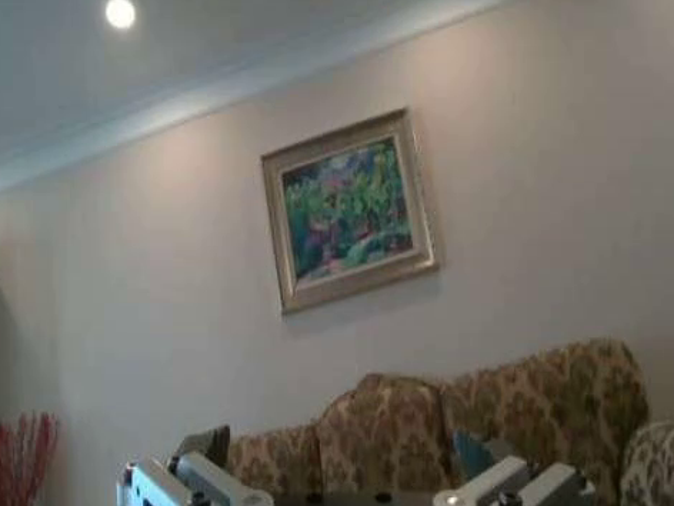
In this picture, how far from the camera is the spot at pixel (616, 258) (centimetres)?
215.2
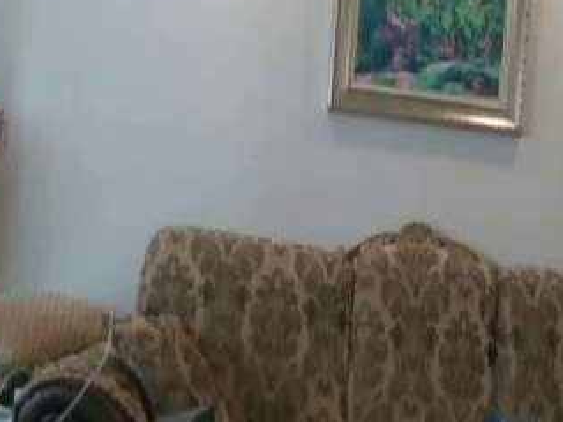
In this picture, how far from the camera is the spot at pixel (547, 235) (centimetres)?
222.7
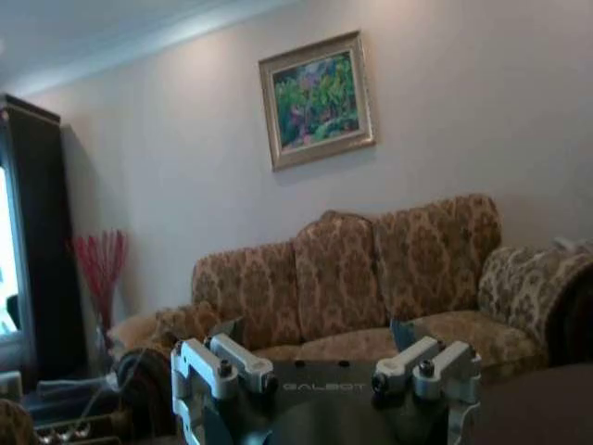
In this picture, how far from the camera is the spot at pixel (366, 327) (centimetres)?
180.4
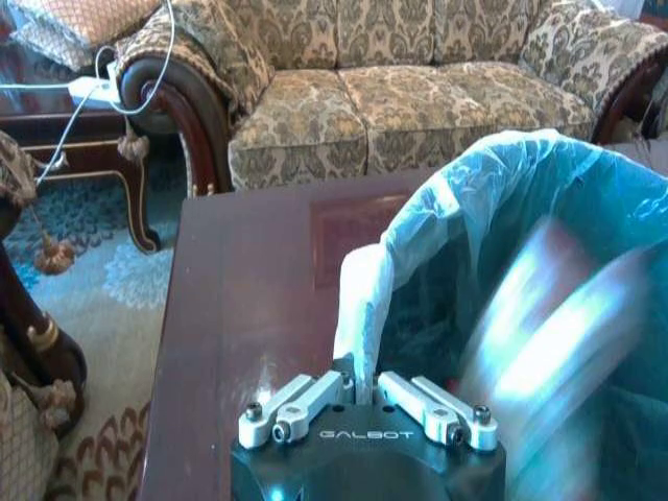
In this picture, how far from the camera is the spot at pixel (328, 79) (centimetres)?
154.0
